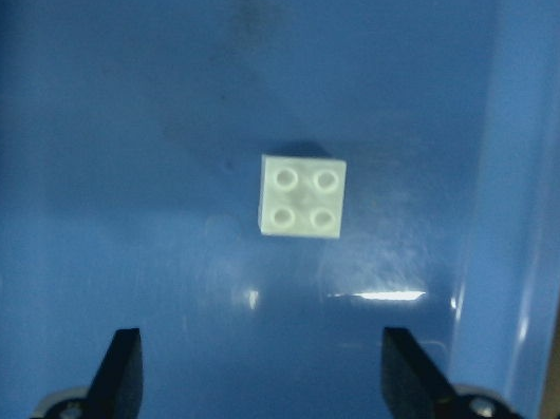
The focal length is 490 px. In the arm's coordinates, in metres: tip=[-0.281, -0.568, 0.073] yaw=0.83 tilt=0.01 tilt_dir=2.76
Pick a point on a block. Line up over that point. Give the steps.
Block: pixel (302, 189)
Spot straight below the gripper: (253, 272)
Error right in the picture ≈ 0.020 m
Error up in the picture ≈ 0.043 m
Picture right, in the arm's axes = (cos(yaw), sin(yaw)) = (cos(0.83), sin(0.83)) = (0.675, 0.738)
Picture up, in the arm's axes = (-sin(yaw), cos(yaw)) = (-0.738, 0.675)
Move = error right × picture right + error up × picture up = 0.020 × (0.675, 0.738) + 0.043 × (-0.738, 0.675) = (-0.018, 0.044) m
Goal = tip + move = (-0.281, -0.568) + (-0.018, 0.044) = (-0.299, -0.524) m
Distance to move = √((-0.018)² + 0.044²) = 0.048 m
Lined up before moving (within 0.02 m)? 0.048 ≥ 0.02, so no
